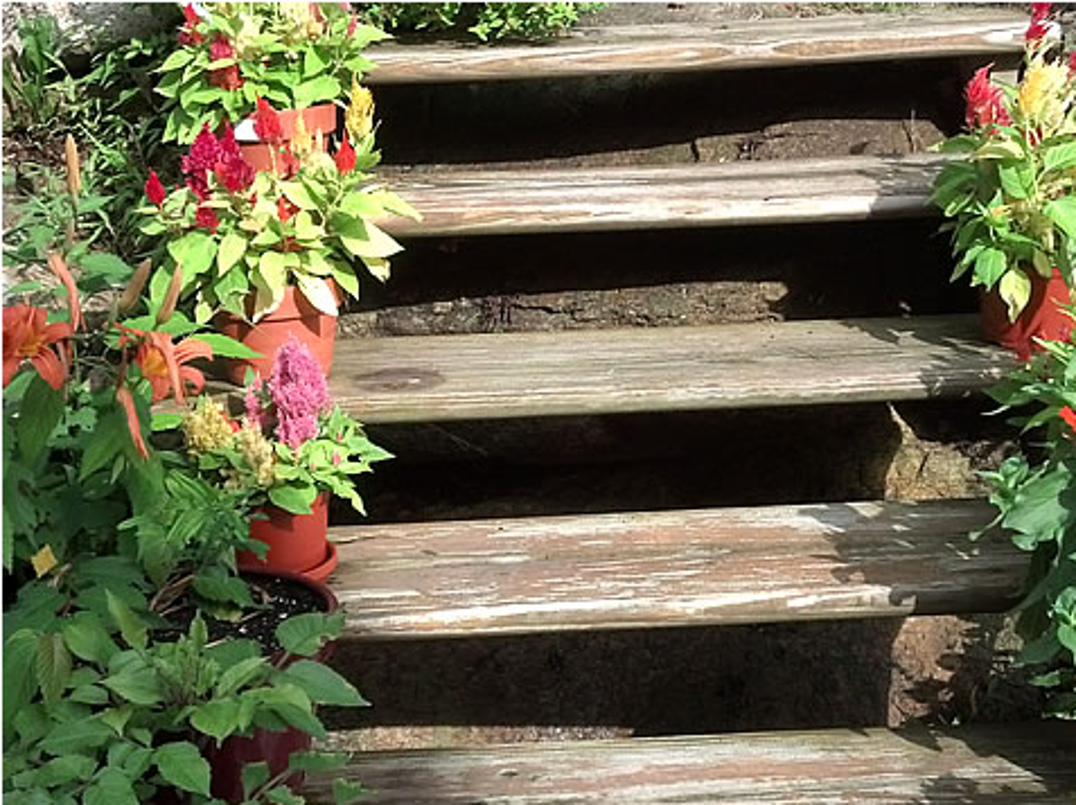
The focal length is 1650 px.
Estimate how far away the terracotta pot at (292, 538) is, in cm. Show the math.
Endpoints: (236, 556), (336, 556)
Physical size ≈ 15.7 cm
Size in the image = 336 − 236 = 100 px
Distance = focal length × physical size ÷ size in the image = 1650 × 15.7 ÷ 100 = 259.1 cm
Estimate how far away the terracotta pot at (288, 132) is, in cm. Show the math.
Endpoints: (245, 161), (337, 107)
Physical size ≈ 19.0 cm
Size in the image = √((337 − 245)² + (161 − 107)²) = 107 px
Distance = focal length × physical size ÷ size in the image = 1650 × 19.0 ÷ 107 = 293.0 cm
